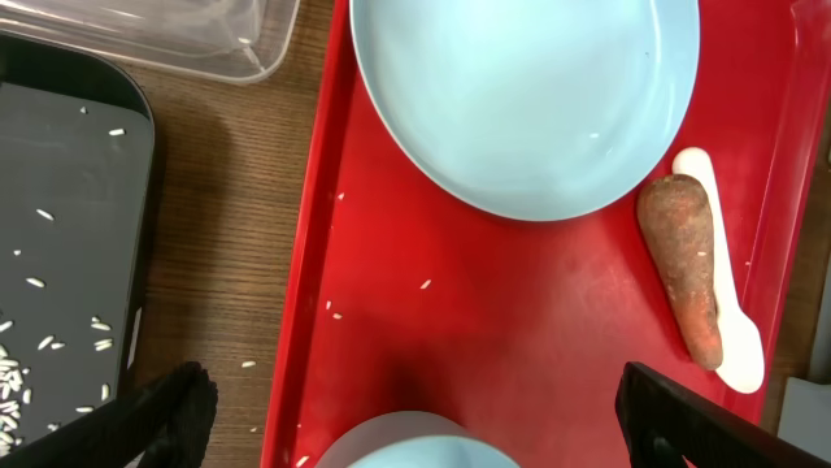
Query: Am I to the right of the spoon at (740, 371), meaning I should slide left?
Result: no
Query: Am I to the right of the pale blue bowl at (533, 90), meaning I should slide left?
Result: no
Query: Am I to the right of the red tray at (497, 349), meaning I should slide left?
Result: no
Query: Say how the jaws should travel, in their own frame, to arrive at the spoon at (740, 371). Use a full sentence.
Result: The fingertips will meet the spoon at (740, 371) after a gripper-frame move of 0.203 m right, 0.118 m down and 0.126 m forward.
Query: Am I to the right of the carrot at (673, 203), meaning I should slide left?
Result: no
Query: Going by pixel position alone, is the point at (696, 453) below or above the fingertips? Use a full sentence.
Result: In the frame, the point at (696, 453) is below the fingertips.
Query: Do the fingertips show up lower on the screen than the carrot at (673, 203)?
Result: Yes.
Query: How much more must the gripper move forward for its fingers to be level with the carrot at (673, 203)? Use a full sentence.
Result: The forward offset of the carrot at (673, 203) from the gripper's fingertips along the gripper's axis is 0.129 m.
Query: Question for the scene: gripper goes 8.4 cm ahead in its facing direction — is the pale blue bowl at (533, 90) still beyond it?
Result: yes
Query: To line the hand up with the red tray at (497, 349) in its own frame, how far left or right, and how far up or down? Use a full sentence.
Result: The sideways and vertical offset from the gripper's axis to the red tray at (497, 349) is 0.045 m right and 0.083 m down.
